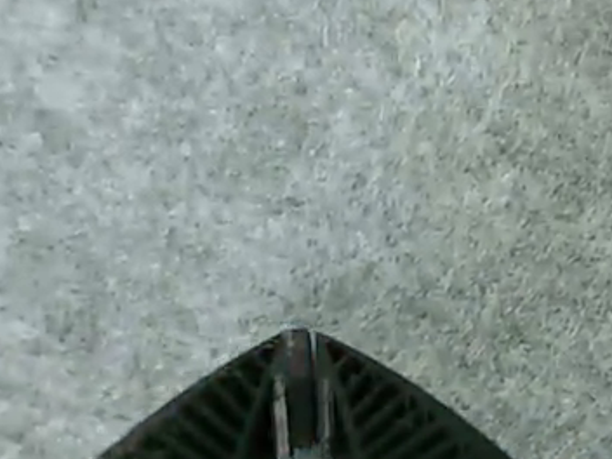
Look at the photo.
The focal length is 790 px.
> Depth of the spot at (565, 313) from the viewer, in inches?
5.5 inches
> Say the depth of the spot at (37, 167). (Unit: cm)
13.6 centimeters
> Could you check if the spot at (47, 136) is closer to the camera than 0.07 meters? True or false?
false
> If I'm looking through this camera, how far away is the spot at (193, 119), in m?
0.135 meters
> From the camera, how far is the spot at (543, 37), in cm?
13.7 centimeters
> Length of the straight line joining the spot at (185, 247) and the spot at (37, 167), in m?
0.028 meters
